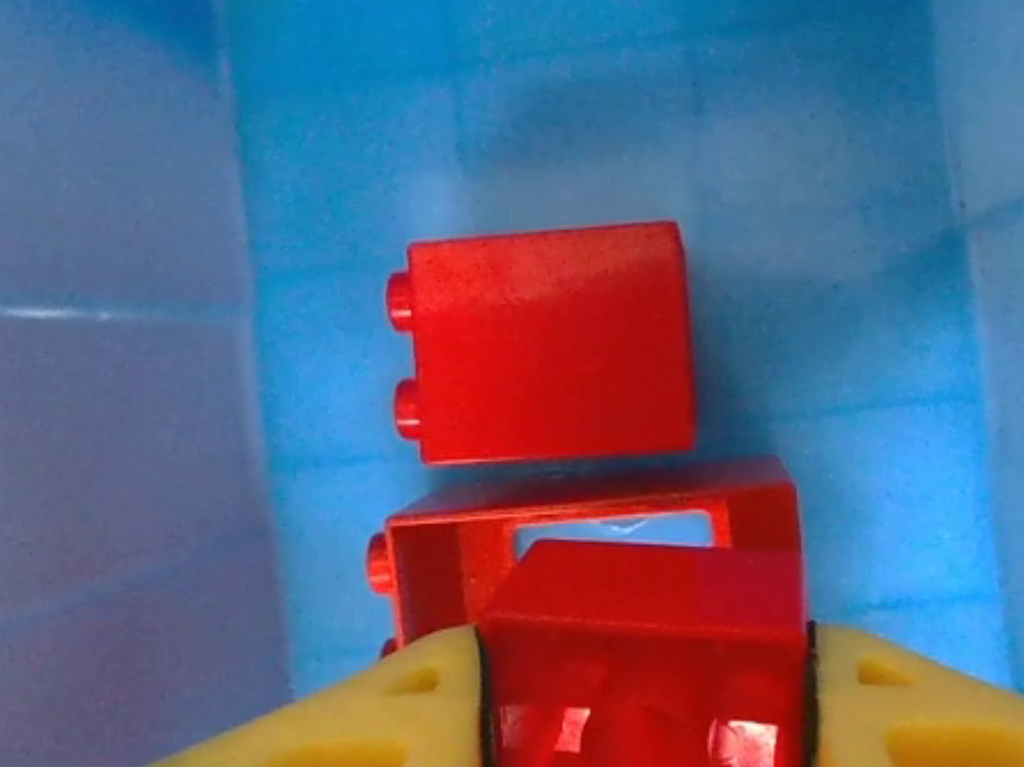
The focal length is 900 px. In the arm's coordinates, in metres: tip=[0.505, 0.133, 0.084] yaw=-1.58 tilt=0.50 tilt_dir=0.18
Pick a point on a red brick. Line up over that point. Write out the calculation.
Red brick: pixel (637, 628)
Where the gripper would land: (644, 680)
Offset right in the picture ≈ 0.001 m
Offset up in the picture ≈ 0.010 m
Picture right, in the arm's axes = (cos(yaw), sin(yaw)) = (cos(-1.58), sin(-1.58)) = (-0.009, -1.000)
Picture up, in the arm's axes = (-sin(yaw), cos(yaw)) = (1.000, -0.009)
Move = offset right * picture right + offset up * picture up = 0.001 * (-0.009, -1.000) + 0.010 * (1.000, -0.009) = (0.010, -0.001) m
Target = tip + move = (0.505, 0.133) + (0.010, -0.001) = (0.515, 0.132) m
Distance to move = sqrt(0.010^2 + (-0.001)^2) = 0.010 m
Lined up before moving (within 0.02 m)? 0.010 < 0.02, so yes
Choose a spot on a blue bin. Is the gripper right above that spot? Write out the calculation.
Blue bin: pixel (579, 88)
Where the gripper would land: (644, 680)
Offset right in the picture ≈ -0.016 m
Offset up in the picture ≈ 0.084 m
Picture right, in the arm's axes = (cos(yaw), sin(yaw)) = (cos(-1.58), sin(-1.58)) = (-0.009, -1.000)
Picture up, in the arm's axes = (-sin(yaw), cos(yaw)) = (1.000, -0.009)
Move = offset right * picture right + offset up * picture up = -0.016 * (-0.009, -1.000) + 0.084 * (1.000, -0.009) = (0.084, 0.015) m
Target = tip + move = (0.505, 0.133) + (0.084, 0.015) = (0.589, 0.148) m
Distance to move = sqrt(0.084^2 + 0.015^2) = 0.085 m
Lined up (within 0.02 m)? 0.085 >= 0.02, so no
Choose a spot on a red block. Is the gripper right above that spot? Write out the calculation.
Red block: pixel (552, 341)
Where the gripper would land: (644, 680)
Offset right in the picture ≈ -0.015 m
Offset up in the picture ≈ 0.038 m
Picture right, in the arm's axes = (cos(yaw), sin(yaw)) = (cos(-1.58), sin(-1.58)) = (-0.009, -1.000)
Picture up, in the arm's axes = (-sin(yaw), cos(yaw)) = (1.000, -0.009)
Move = offset right * picture right + offset up * picture up = -0.015 * (-0.009, -1.000) + 0.038 * (1.000, -0.009) = (0.038, 0.015) m
Target = tip + move = (0.505, 0.133) + (0.038, 0.015) = (0.543, 0.148) m
Distance to move = sqrt(0.038^2 + 0.015^2) = 0.041 m
Lined up (within 0.02 m)? 0.041 >= 0.02, so no
